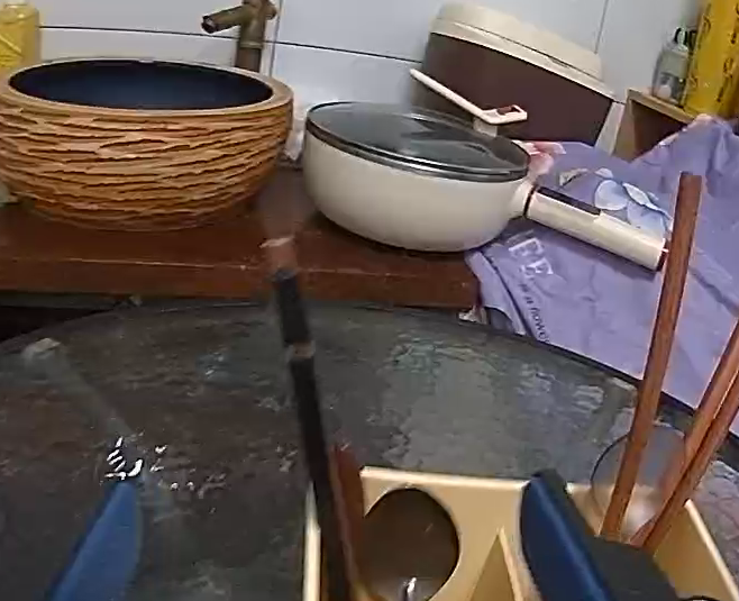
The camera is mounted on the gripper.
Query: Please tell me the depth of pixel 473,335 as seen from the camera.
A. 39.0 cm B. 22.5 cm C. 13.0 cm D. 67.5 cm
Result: D
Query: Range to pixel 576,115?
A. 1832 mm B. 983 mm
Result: B
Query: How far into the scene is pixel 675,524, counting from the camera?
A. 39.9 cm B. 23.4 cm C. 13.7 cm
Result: B
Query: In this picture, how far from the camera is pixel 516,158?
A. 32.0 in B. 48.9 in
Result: A
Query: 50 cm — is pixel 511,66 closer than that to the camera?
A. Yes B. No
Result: B
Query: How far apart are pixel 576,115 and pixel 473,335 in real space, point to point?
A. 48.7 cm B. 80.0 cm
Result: A
